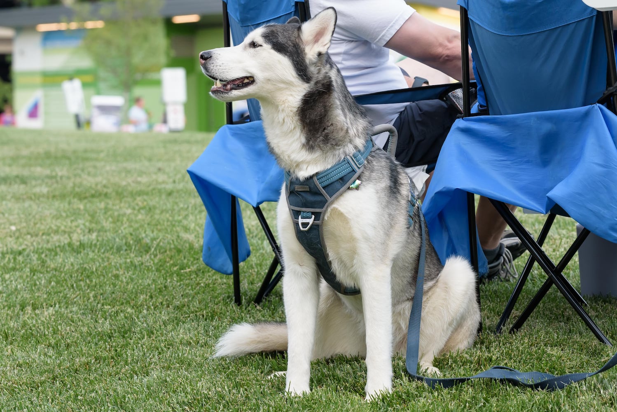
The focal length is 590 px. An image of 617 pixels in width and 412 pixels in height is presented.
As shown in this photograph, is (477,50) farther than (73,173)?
No

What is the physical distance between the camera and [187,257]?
4.43 metres

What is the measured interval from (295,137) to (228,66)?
0.36 metres

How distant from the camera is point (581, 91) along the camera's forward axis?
2.22 m

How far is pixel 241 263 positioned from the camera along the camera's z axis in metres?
4.27

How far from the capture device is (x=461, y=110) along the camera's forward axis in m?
3.00

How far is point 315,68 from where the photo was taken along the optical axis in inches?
85.5

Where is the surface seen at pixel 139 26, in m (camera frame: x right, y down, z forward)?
(-7.50, -7.96, 26.00)

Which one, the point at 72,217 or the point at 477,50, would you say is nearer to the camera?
the point at 477,50

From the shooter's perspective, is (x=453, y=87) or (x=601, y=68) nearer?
(x=601, y=68)

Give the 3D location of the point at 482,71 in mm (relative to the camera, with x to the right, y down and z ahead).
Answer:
(747, -574, 2510)

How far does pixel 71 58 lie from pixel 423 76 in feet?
98.9

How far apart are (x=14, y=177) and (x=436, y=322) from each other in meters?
7.54

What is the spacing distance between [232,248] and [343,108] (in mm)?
1322

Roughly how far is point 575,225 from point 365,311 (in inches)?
137

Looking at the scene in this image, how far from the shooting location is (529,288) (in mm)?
3637

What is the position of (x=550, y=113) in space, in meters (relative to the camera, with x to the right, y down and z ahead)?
(0.92, -0.35, 2.23)

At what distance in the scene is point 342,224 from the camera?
2.10m

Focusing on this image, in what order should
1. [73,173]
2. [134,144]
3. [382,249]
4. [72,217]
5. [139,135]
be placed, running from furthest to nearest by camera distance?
[139,135]
[134,144]
[73,173]
[72,217]
[382,249]

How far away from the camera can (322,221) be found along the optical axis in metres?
2.10

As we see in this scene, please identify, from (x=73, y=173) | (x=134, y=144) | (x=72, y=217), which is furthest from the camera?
(x=134, y=144)

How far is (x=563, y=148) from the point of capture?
2225mm

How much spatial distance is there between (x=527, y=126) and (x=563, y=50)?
305 mm
